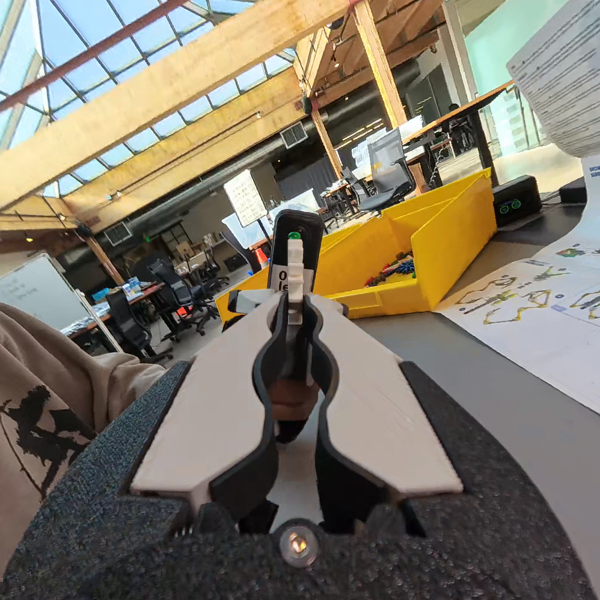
- the instruction sheet at (x=589, y=299) depth from viewpoint: 301 mm
- measured depth of the yellow bin at (x=452, y=252): 460 mm
- the instruction sheet at (x=589, y=299) ↔ the yellow bin at (x=452, y=252) distance: 179 mm
- the surface at (x=375, y=335) depth value: 438 mm
- sensor-to-surface at (x=336, y=3) distance: 4731 mm
- d(the surface at (x=336, y=3), the surface at (x=20, y=293)): 5047 mm
- distance camera to the surface at (x=80, y=9): 5091 mm
- distance from camera to the surface at (x=20, y=293): 2818 mm
